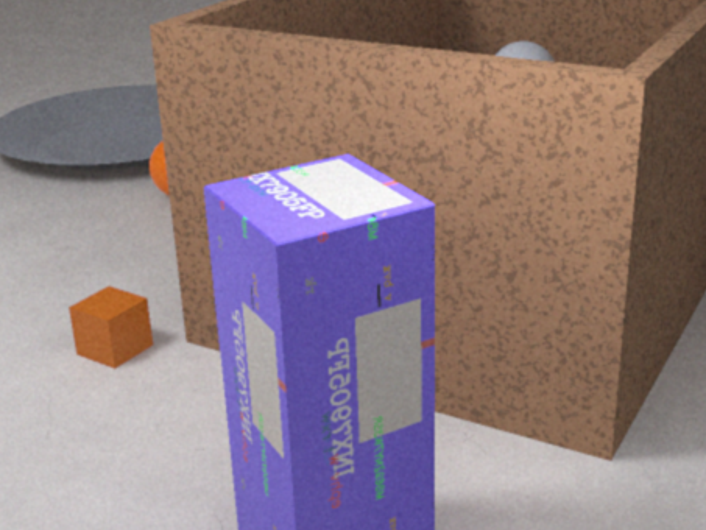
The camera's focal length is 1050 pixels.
> Measure how far the block seen at (111,326) and the box seen at (328,381) are from each other. (Unit: centimeters) Roughly is fine. Don't use digits.
Thirty centimetres.
> i need the depth for the block seen at (111,326)
(Unit: centimeters) Roughly is fine. Don't use digits.
Sixty-eight centimetres.
> how about the plate seen at (83,128), is it farther than 200 centimetres from the camera
Return a boolean.
False
> i need the depth for the box seen at (328,381)
(Unit: centimeters) Roughly is fine. Don't use digits.
Forty-three centimetres.
> Calculate the distance from the surface at (574,374) to the plate seen at (83,128). (Unit: centimeters) Roughly is fine. Don't use digits.
Seventy-four centimetres.
